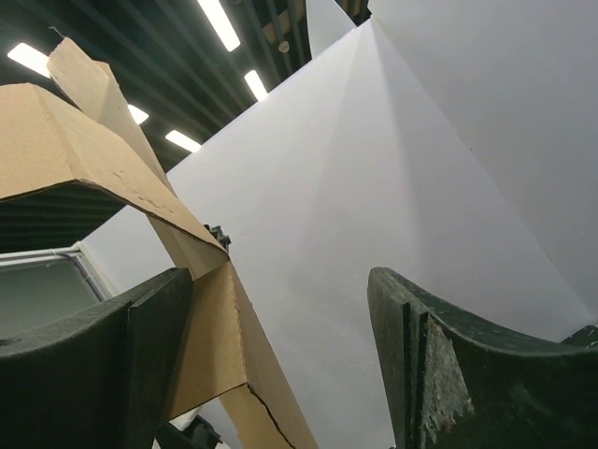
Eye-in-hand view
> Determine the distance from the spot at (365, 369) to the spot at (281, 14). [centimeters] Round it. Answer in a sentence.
I get 287 cm.
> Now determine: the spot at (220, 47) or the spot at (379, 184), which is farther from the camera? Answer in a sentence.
The spot at (220, 47) is the more distant one.
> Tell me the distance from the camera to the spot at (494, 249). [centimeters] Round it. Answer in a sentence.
I'd say 93 cm.
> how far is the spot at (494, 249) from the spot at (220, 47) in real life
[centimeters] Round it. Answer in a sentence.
The distance is about 257 cm.
